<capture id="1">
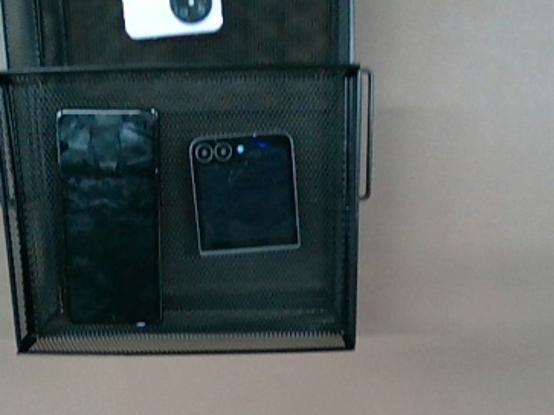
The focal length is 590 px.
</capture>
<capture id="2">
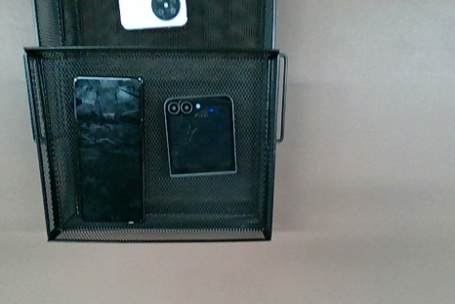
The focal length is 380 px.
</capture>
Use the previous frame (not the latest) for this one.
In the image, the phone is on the left.
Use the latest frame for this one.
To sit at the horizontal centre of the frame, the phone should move right.
